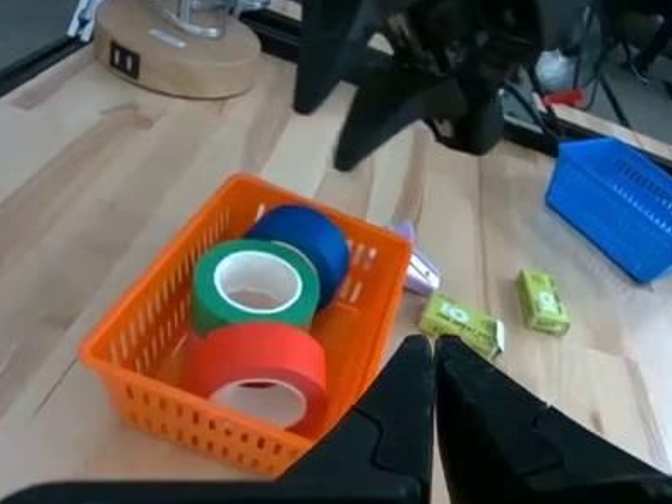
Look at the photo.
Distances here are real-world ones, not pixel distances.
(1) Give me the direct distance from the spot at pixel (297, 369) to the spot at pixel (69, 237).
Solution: 18 centimeters
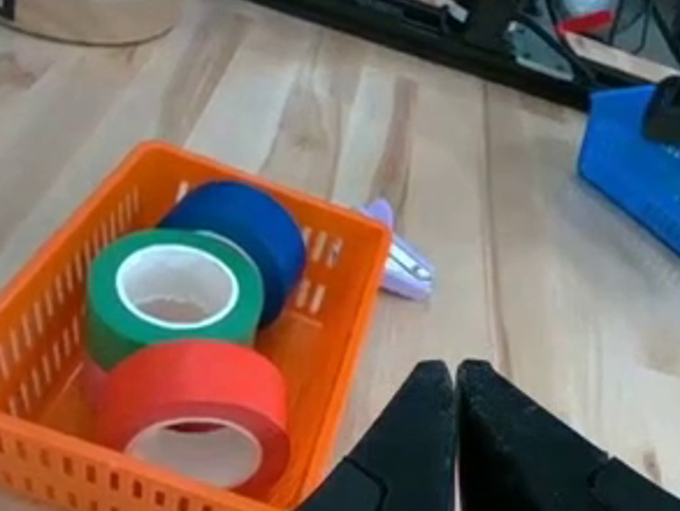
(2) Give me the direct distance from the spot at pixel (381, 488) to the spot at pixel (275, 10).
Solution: 58 centimeters
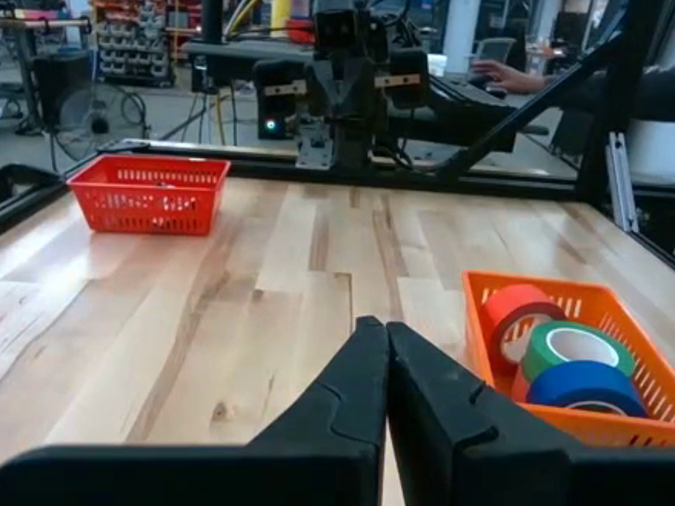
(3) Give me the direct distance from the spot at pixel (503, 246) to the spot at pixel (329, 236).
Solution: 17 centimeters
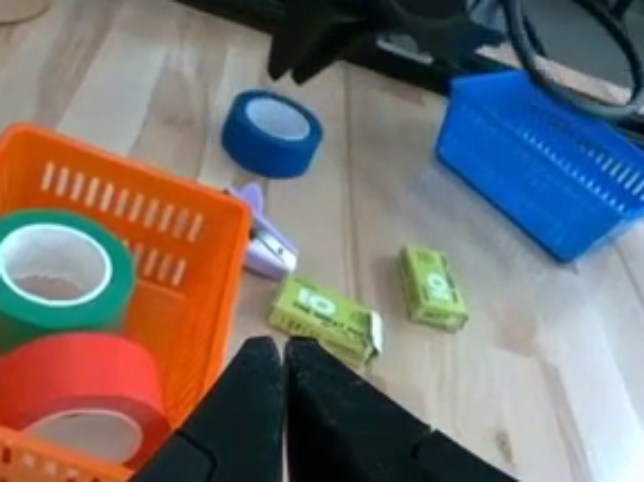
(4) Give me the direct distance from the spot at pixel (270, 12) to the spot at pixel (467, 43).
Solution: 25 centimeters
